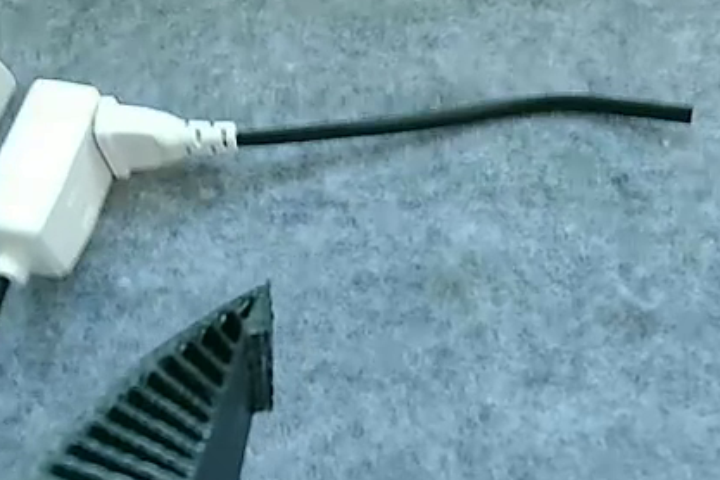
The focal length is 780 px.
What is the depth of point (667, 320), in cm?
19.7
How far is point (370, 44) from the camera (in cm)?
24.5
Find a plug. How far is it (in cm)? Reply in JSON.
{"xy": [49, 180], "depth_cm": 20.8}
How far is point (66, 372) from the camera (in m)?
0.215
